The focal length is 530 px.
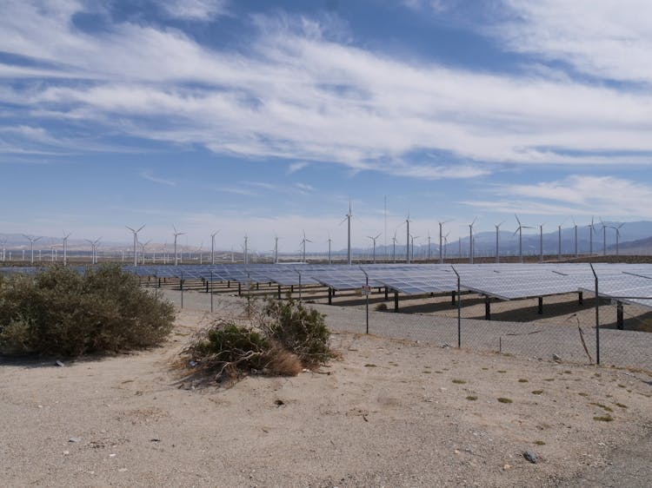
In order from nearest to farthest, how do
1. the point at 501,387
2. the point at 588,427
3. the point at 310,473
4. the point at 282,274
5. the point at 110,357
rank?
the point at 310,473, the point at 588,427, the point at 501,387, the point at 110,357, the point at 282,274

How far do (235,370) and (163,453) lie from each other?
10.3 ft

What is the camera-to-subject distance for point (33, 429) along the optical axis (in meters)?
6.81

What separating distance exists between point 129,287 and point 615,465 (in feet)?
33.5

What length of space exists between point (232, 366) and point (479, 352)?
22.7ft

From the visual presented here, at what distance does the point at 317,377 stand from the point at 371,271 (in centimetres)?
2817

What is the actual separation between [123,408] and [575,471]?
234 inches

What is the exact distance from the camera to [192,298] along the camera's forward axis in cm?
3403

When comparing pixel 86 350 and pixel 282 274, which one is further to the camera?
pixel 282 274

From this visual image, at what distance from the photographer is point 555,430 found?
23.0ft

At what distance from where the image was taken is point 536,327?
1930 cm

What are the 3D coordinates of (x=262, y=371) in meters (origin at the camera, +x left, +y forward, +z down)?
(1.12, 9.47, 2.26)

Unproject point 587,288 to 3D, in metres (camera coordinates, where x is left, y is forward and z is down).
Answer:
(-12.34, 25.22, 2.12)

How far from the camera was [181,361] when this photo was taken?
10172 millimetres

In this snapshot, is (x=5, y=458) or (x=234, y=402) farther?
(x=234, y=402)

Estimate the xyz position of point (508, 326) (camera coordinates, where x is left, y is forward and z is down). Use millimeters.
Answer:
(-6850, 20078, 3090)

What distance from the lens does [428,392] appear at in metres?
8.78

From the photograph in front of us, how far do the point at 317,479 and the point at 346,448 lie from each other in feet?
2.98

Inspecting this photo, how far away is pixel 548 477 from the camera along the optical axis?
5.57m

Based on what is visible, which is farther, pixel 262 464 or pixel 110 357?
pixel 110 357

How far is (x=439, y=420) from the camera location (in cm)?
729

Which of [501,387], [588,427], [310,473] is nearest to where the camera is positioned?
[310,473]

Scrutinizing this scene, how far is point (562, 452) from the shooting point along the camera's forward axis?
622cm
